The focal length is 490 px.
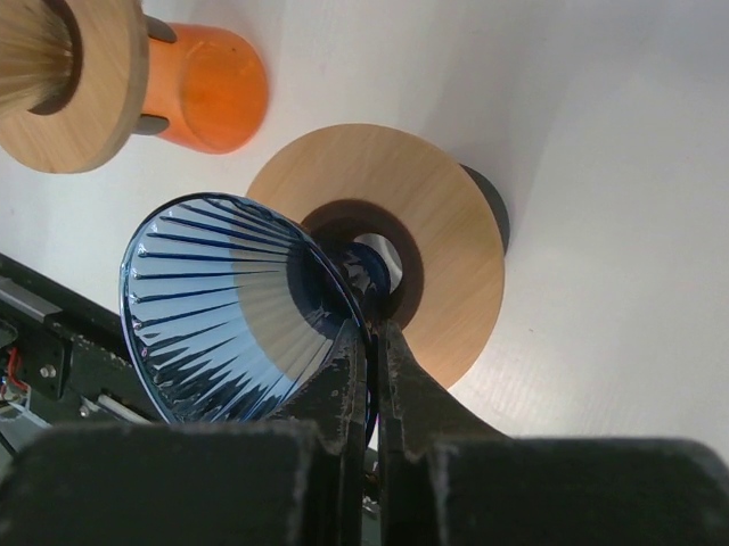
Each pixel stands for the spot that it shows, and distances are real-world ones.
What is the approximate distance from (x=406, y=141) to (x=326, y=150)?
33 mm

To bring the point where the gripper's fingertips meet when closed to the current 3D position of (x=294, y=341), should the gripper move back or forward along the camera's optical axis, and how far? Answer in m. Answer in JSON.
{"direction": "forward", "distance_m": 0.041}

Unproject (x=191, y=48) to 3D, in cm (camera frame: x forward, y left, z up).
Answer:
(30.1, 10.5, 13.7)

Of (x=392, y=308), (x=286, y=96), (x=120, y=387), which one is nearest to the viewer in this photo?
(x=392, y=308)

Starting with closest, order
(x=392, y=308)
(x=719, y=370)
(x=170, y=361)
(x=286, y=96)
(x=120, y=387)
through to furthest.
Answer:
(x=170, y=361) < (x=392, y=308) < (x=719, y=370) < (x=286, y=96) < (x=120, y=387)

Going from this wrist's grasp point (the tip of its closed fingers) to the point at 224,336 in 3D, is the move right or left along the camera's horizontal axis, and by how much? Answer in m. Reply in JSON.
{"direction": "left", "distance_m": 0.054}

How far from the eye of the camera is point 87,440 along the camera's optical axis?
3.4cm

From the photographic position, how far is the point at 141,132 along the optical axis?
0.988ft

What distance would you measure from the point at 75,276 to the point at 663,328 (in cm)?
49.7

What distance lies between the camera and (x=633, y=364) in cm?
29.8

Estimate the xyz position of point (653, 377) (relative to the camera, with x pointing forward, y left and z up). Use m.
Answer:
(0.295, -0.178, -0.064)

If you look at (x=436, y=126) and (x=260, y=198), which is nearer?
(x=260, y=198)

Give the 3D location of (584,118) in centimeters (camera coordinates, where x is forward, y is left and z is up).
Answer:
(28.4, -13.0, 9.1)

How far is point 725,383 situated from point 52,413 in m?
0.596

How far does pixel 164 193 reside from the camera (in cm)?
41.7

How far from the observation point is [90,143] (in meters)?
0.248

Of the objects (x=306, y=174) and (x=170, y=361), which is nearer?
(x=170, y=361)

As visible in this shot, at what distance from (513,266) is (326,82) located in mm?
181

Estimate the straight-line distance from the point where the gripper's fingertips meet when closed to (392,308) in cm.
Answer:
4.9

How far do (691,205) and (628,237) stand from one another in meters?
0.037

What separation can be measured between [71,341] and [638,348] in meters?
0.496

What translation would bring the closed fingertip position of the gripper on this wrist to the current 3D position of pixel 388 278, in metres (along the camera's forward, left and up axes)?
(0.056, -0.008, 0.015)

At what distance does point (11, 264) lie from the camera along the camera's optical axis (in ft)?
1.680

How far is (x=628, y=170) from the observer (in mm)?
281

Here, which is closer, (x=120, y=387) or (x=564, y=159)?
(x=564, y=159)

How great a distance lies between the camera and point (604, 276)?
0.972 feet

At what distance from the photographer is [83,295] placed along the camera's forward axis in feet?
1.569
